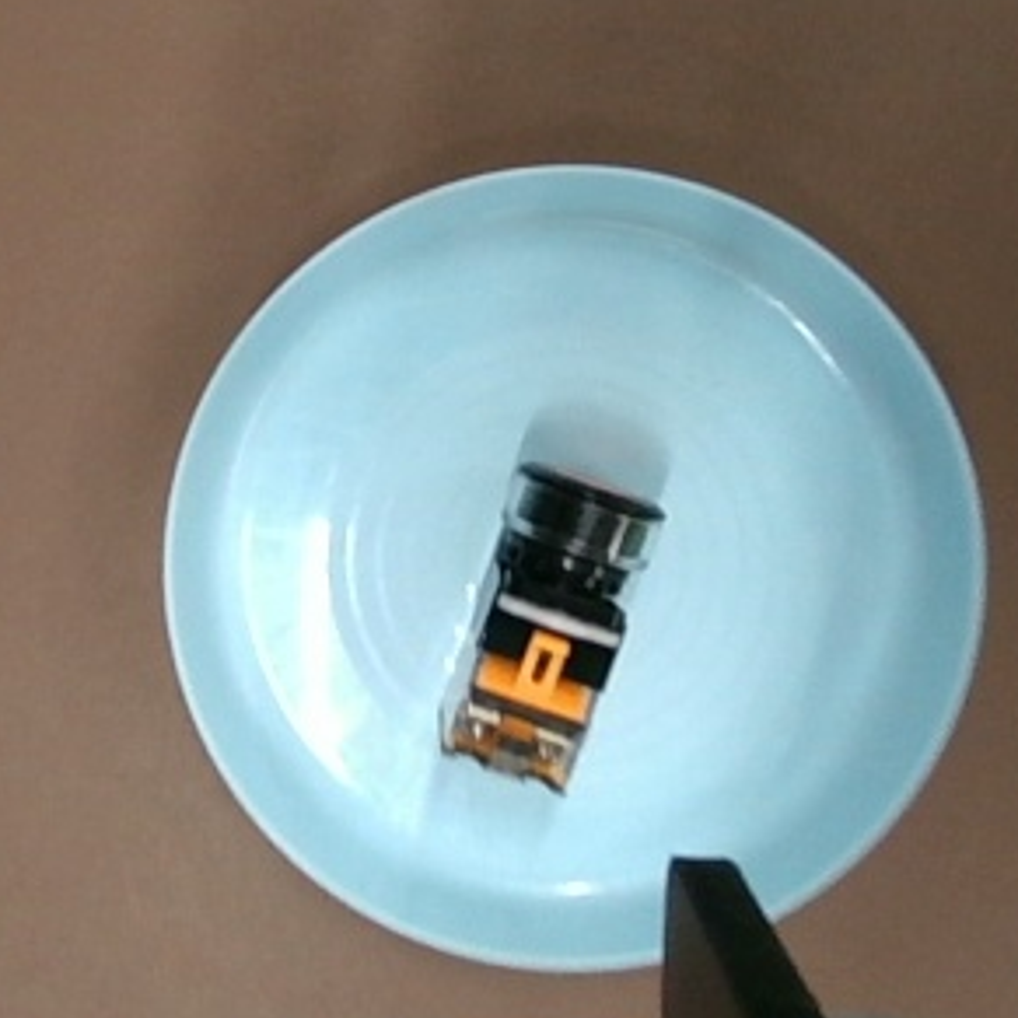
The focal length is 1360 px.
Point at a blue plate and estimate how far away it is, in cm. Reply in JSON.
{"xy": [641, 334], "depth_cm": 31.1}
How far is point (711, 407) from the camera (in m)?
0.312
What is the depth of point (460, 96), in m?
0.319
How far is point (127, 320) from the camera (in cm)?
32.8
